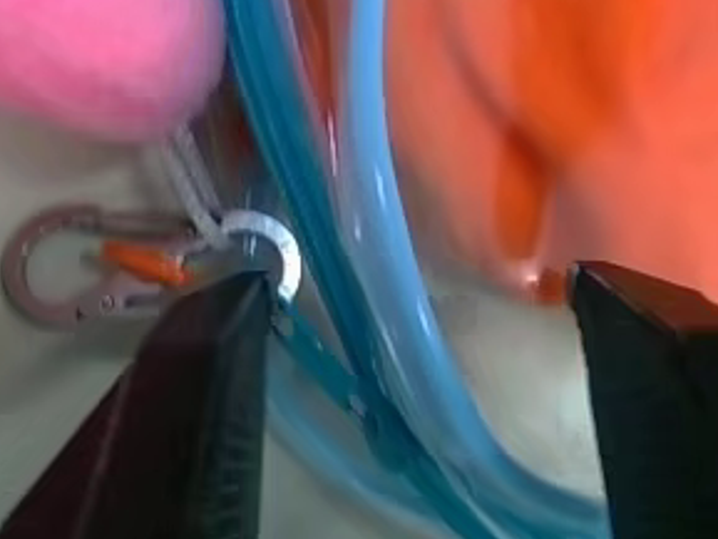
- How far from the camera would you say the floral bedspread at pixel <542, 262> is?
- Not in the image.
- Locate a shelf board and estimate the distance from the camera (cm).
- Not in this picture.
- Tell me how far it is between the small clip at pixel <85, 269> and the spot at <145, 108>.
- 2.4 centimetres.
